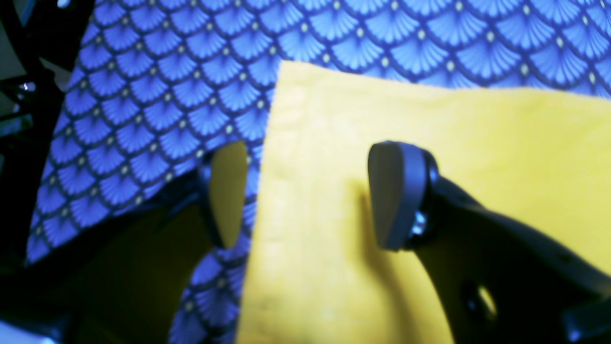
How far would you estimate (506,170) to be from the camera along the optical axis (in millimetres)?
139

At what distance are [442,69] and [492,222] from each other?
12.5 centimetres

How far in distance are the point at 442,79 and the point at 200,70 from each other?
166 millimetres

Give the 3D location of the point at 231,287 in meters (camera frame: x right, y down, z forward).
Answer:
(-0.048, 0.070, 0.160)

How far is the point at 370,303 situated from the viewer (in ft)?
0.47

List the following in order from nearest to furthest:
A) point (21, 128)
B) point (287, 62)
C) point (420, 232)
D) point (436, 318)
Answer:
1. point (420, 232)
2. point (436, 318)
3. point (287, 62)
4. point (21, 128)

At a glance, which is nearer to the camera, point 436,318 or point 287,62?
point 436,318

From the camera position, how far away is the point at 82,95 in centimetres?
20.9

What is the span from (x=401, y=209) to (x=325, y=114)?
0.10 meters

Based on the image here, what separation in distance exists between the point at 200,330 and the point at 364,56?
0.659 feet

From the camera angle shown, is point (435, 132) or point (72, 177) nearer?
point (435, 132)

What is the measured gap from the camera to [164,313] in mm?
70

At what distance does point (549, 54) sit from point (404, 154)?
136mm

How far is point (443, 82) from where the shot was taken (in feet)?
0.50

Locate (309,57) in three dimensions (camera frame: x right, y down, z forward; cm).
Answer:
(-0.1, -7.9, 17.5)

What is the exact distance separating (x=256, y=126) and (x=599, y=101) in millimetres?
195

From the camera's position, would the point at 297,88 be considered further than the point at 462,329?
Yes

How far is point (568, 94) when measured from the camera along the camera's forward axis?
13.9 cm

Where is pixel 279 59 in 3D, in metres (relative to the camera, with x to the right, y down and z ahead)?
(-0.022, -0.080, 0.179)

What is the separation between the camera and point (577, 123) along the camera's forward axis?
0.14 m

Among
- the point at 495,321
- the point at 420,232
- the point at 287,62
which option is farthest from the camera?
the point at 287,62

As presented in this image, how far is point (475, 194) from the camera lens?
0.458 feet

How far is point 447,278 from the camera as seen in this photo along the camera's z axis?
0.08 meters
